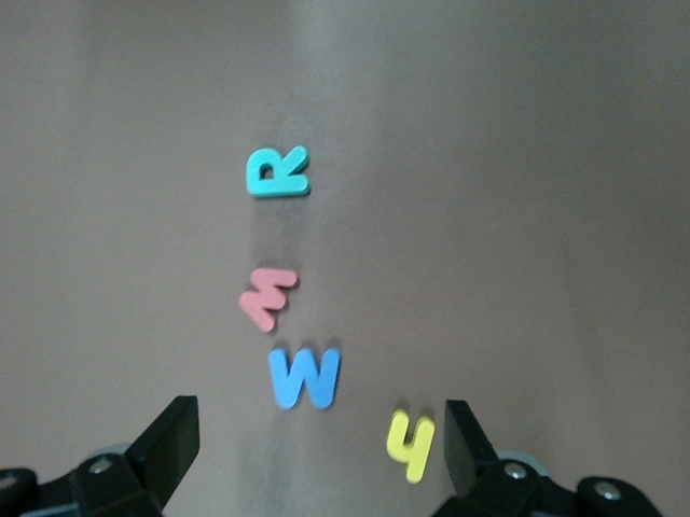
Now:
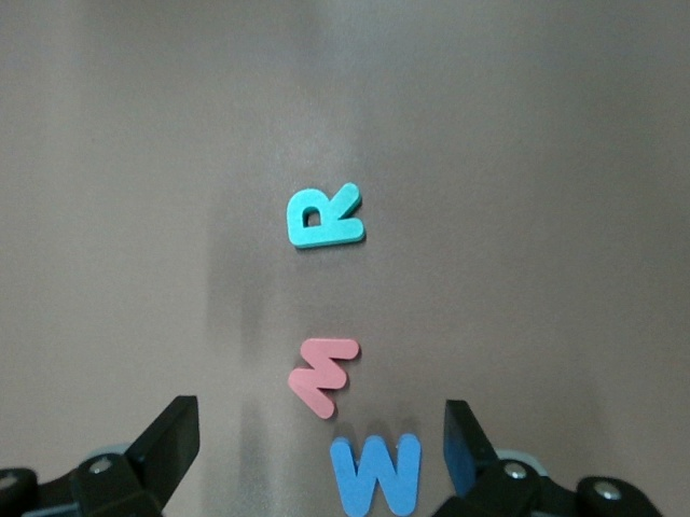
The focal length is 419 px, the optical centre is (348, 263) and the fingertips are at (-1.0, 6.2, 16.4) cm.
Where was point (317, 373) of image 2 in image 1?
[262, 297]
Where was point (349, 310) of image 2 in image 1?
[293, 248]
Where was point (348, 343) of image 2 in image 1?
[290, 274]
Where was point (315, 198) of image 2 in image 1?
[270, 156]
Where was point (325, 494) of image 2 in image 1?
[263, 391]
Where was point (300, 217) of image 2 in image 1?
[257, 171]
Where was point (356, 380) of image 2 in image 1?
[294, 304]
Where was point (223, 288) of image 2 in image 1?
[192, 225]
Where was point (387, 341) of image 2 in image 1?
[322, 276]
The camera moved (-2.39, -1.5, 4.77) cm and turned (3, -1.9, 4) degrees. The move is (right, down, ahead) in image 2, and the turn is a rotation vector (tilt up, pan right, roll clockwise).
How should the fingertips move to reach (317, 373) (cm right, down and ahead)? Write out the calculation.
In image 1: (262, 297)
Lens distortion: small
Corrected for the turn = (262, 297) rotated by (-3, 1.9, -4) degrees = (279, 324)
Parallax in y = 324 − 373 = -49 px
Pixels from centre = 324 − 263 = 61 px
Depth = (focal length × move down − pixels from centre × move ahead) ÷ parallax = (419 × (-1.5) − 61 × 4.77) ÷ (-49) = (-628.5 − 290.97) ÷ (-49) = -919.47 ÷ (-49) = 18.8 cm
Right of the camera = (x − centre x) × depth ÷ focal length = (317 − 348) × 18.8 ÷ 419 = -1.4 cm
Down from the camera = (y − centre y) × depth ÷ focal length = (373 − 263) × 18.8 ÷ 419 = 4.9 cm
From the fingertips = (right, down, depth) − fingertips = (-1.4, 4.9, 18.8) − (-1.0, 6.2, 16.4) = (-0.4, -1.3, 2.4) cm
Between the fingers? no
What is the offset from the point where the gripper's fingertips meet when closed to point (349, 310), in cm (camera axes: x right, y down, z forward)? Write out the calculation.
In image 1: (293, 248)
Lens distortion: small
Corrected for the turn = (293, 248) rotated by (-3, 1.9, -4) degrees = (307, 273)
Parallax in x = 307 − 349 = -42 px
Pixels from centre = 307 − 348 = -41 px
Depth = (focal length × move right − pixels from centre × move ahead) ÷ parallax = (419 × (-2.39) − (-41) × 4.77) ÷ (-42) = (-1001.41 − (-195.57)) ÷ (-42) = -805.84 ÷ (-42) = 19.2 cm
Right of the camera = (x − centre x) × depth ÷ focal length = (349 − 348) × 19.2 ÷ 419 = 0.0 cm
Down from the camera = (y − centre y) × depth ÷ focal length = (310 − 263) × 19.2 ÷ 419 = 2.2 cm
From the fingertips = (right, down, depth) − fingertips = (0.0, 2.2, 19.2) − (-1.0, 6.2, 16.4) = (1.0, -4.0, 2.8) cm
Between the fingers? no
